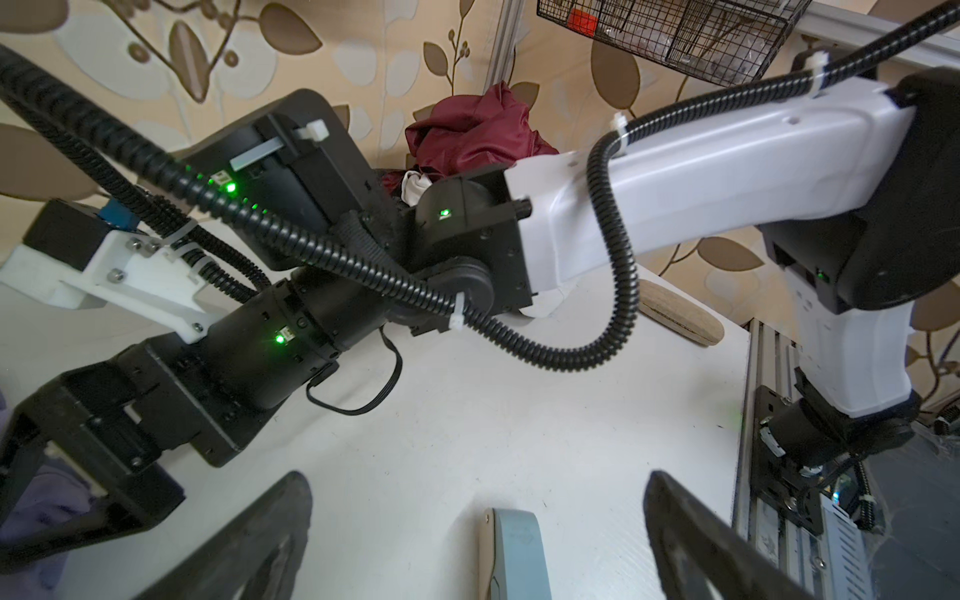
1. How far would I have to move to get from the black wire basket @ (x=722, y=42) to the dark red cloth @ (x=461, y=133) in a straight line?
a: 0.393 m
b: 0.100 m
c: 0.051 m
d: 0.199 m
a: 0.393 m
